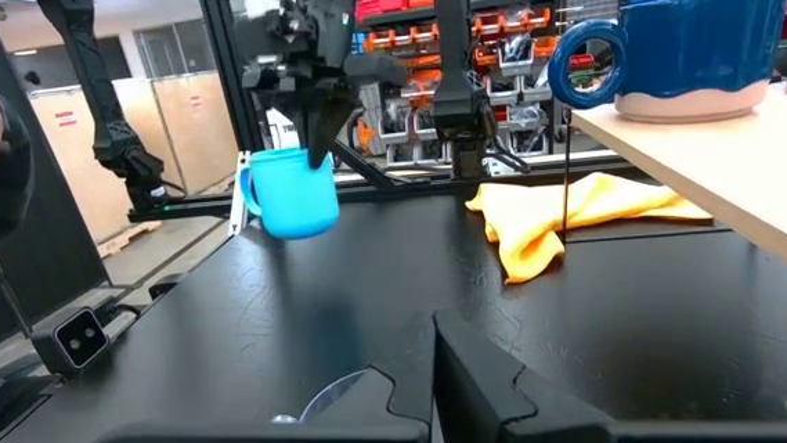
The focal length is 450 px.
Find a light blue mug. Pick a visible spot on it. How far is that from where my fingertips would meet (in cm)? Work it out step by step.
Where the fingertips would meet: pixel (430, 326), depth: about 10.9 cm
Light blue mug: pixel (293, 200), depth: about 45.4 cm
Ahead = object depth - fingertip depth = 45.4 - 10.9 = 34.5 cm
Right of the fingertips: about -10.5 cm
Down from the fingertips: about -6.9 cm
Distance = sqrt(ahead^2 + right^2 + down^2) = sqrt(34.5^2 + (-10.5)^2 + (-6.9)^2) = 36.7 cm
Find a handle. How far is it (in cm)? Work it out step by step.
Pixel: (592, 29)
Edges: (550, 63), (626, 66)
Apparent size = sqrt((626 - 550)^2 + (66 - 63)^2) = 76 px
Actual size: about 5.9 cm
Depth = focal length * actual size / apparent size = 450 * 5.9 / 76 = 34.9 cm
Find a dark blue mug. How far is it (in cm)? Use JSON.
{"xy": [693, 46], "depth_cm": 31.4}
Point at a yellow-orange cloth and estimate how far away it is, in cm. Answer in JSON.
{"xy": [520, 209], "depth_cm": 55.4}
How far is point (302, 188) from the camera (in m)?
0.45
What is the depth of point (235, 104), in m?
0.74
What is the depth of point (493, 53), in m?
2.31
